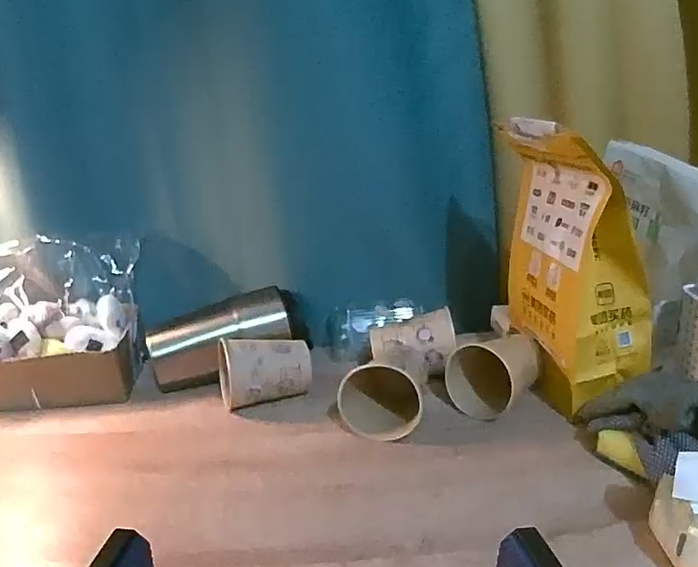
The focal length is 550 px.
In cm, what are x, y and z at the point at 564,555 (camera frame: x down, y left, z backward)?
(17.2, -14.4, -31.1)

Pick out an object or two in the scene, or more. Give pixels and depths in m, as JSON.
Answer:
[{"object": "teal curtain", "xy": [154, 69], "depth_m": 0.541}, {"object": "yellow bag", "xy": [580, 266], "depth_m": 0.425}, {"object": "steel tumbler", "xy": [214, 333], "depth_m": 0.549}]

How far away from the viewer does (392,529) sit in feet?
1.152

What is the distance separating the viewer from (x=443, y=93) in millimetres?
583

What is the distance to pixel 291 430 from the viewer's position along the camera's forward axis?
48.0 centimetres

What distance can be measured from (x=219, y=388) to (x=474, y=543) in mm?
325

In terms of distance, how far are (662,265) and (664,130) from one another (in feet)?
0.726

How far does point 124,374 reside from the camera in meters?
0.545

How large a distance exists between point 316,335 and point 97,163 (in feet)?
1.063

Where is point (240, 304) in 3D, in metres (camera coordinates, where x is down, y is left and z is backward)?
(0.021, 0.113, -0.573)

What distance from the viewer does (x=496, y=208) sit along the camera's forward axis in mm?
640

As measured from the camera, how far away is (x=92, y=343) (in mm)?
549

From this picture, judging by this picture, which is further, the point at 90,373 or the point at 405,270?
the point at 405,270

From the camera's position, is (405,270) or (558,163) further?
(405,270)

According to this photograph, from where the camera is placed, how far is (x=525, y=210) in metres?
0.529

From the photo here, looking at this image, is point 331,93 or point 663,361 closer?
point 663,361

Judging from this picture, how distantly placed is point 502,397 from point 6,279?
1.782ft

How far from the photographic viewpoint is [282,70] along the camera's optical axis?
55.6 centimetres
